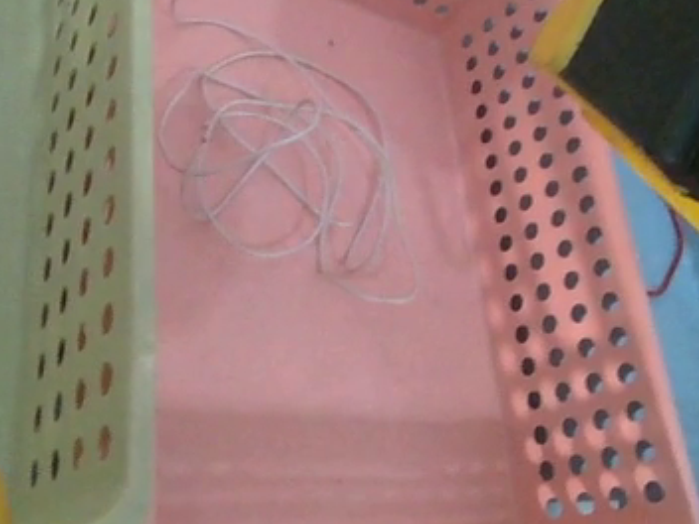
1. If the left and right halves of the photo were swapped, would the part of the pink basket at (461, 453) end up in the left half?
yes
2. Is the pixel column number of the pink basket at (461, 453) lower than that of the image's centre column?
no
